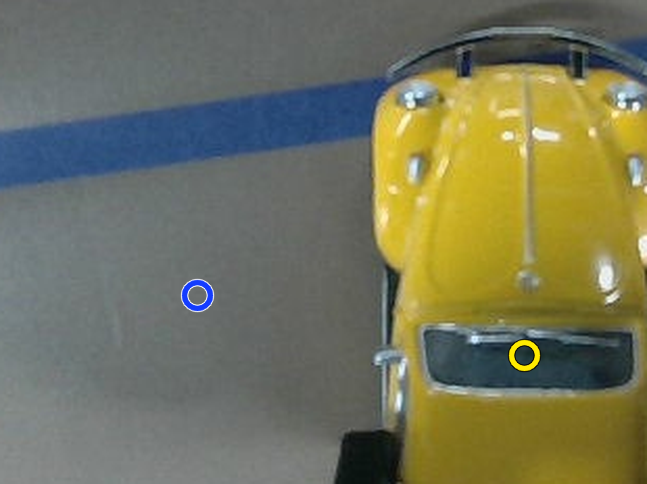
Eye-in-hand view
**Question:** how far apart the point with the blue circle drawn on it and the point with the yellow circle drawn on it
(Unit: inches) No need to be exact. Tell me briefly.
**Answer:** roughly 3 inches

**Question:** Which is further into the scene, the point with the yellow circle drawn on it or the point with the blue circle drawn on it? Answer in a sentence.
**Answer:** The farther one is the point with the blue circle drawn on it.

